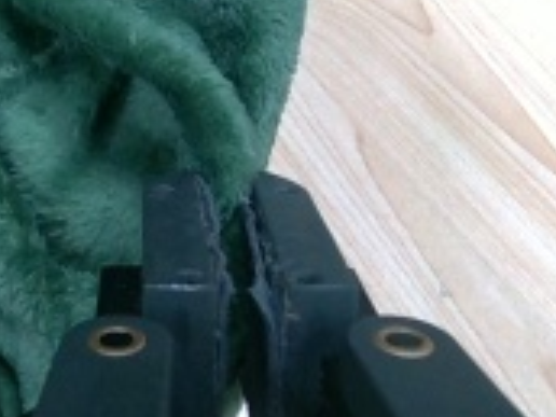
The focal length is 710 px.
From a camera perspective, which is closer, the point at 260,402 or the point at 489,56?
the point at 260,402

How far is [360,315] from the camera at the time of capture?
8.0 cm

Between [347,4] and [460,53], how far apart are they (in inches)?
1.71

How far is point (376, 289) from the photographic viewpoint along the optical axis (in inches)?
8.82

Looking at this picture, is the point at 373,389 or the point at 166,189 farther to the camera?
the point at 166,189

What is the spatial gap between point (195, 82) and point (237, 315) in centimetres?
3.1

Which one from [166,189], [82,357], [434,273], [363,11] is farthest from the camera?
[363,11]

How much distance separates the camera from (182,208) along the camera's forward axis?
91 mm

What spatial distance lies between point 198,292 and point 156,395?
0.017 meters

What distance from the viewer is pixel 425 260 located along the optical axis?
23.1 centimetres

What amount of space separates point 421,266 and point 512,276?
29 mm

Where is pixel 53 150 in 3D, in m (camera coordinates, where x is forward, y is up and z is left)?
(0.102, 0.009, 0.034)

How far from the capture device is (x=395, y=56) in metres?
0.255

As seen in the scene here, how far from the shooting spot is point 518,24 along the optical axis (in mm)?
271

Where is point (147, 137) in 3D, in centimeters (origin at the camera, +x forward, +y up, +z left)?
(10.4, 1.1, 2.0)

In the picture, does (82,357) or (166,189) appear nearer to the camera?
(82,357)

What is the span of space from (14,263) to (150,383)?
4.3cm

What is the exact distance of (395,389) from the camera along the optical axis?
0.065m

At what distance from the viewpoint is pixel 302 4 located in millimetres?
102

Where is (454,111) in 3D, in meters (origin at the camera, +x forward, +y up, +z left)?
(0.252, 0.033, -0.059)

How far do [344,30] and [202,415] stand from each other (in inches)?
7.81

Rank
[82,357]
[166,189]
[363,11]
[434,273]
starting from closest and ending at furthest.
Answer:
[82,357]
[166,189]
[434,273]
[363,11]

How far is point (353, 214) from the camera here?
0.231 metres
